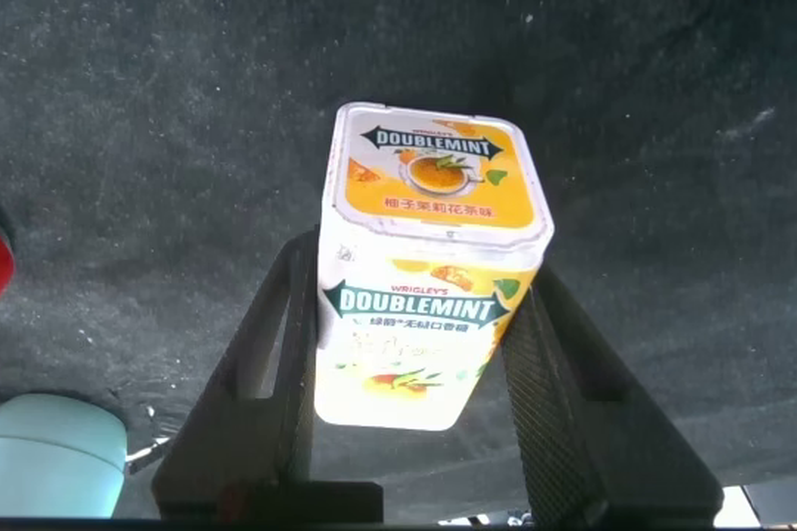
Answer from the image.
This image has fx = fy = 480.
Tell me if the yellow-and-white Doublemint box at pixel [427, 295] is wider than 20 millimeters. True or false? true
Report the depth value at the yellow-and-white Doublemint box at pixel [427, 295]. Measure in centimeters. about 10.3 centimeters
